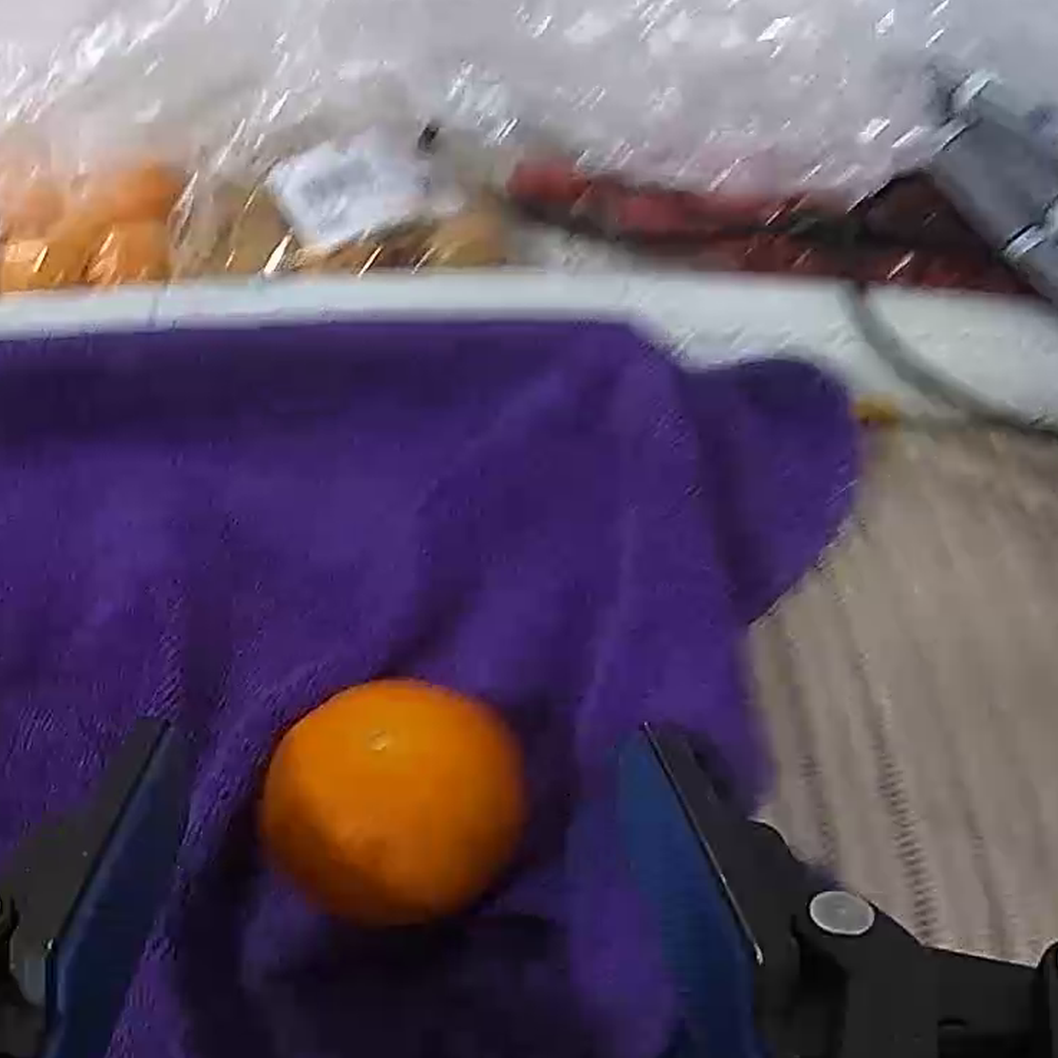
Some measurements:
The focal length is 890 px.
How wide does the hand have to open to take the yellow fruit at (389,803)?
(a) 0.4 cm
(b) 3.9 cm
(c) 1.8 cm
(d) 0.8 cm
b
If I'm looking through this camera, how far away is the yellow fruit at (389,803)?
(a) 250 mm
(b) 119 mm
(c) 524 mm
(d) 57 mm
b
